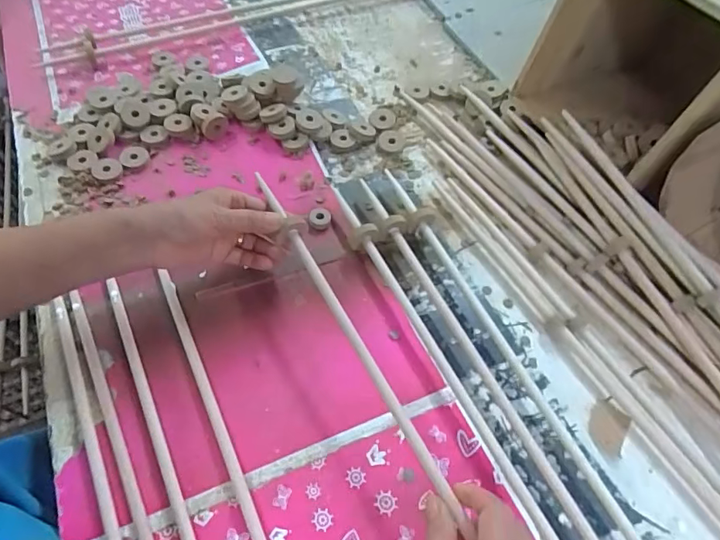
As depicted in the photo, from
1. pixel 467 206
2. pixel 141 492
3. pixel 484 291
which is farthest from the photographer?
pixel 467 206

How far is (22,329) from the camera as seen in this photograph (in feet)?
2.23

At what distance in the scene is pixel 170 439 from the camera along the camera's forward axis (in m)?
0.41

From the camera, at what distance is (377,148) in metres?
0.63

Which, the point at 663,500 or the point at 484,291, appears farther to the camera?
the point at 484,291

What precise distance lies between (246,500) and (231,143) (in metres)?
0.43

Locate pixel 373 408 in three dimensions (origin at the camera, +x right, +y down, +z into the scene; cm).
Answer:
(1.1, 12.8, 44.3)

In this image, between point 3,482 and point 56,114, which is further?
point 56,114

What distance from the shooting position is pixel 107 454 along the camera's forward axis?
0.40 metres

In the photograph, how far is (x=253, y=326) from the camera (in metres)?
0.48

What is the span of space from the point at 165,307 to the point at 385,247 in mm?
247

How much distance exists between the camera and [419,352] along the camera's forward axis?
19.05 inches

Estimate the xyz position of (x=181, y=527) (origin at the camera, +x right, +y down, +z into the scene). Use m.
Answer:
(-0.145, 0.207, 0.374)

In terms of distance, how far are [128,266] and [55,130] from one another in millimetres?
320

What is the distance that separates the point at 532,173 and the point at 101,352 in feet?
1.75

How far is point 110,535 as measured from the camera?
36.5 centimetres

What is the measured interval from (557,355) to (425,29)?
0.56 metres

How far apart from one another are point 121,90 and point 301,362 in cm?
47.3

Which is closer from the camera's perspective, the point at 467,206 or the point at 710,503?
the point at 710,503

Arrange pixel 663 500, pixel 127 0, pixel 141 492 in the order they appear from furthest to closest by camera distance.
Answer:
pixel 127 0 → pixel 663 500 → pixel 141 492

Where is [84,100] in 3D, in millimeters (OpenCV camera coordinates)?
(-378, -233, 626)

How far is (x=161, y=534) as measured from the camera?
370mm

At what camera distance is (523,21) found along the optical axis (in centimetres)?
88.4
